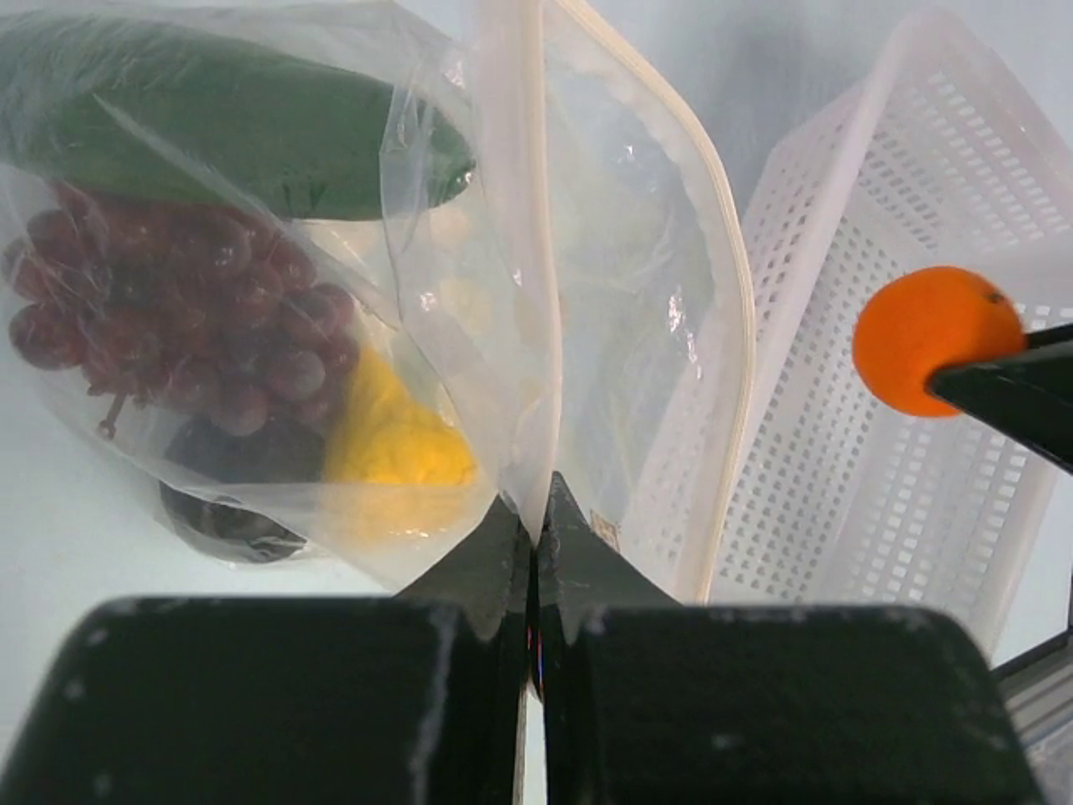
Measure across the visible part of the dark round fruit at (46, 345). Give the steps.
True size ~ 2.5 cm
Endpoints: (46, 304), (46, 369)
Size in pixels = 369 - 304 = 65 px
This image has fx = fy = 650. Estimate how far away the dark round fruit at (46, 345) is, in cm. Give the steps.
Depth = focal length * true size / size in pixels = 650 * 2.5 / 65 = 25.0 cm
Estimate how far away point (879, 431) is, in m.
0.468
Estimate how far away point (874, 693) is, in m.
0.030
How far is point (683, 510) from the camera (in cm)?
32.8
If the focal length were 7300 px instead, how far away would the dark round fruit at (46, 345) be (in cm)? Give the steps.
Depth = focal length * true size / size in pixels = 7300 * 2.5 / 65 = 280.8 cm
